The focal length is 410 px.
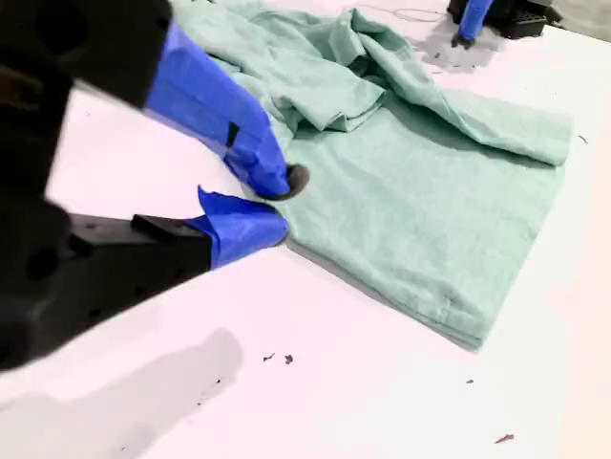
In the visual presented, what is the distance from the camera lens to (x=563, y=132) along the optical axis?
0.247 metres

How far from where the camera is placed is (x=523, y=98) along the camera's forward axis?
0.293 metres

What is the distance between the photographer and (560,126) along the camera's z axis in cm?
25.0

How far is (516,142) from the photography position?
0.237m

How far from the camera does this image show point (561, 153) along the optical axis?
238 millimetres

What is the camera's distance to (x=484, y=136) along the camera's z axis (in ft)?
0.782
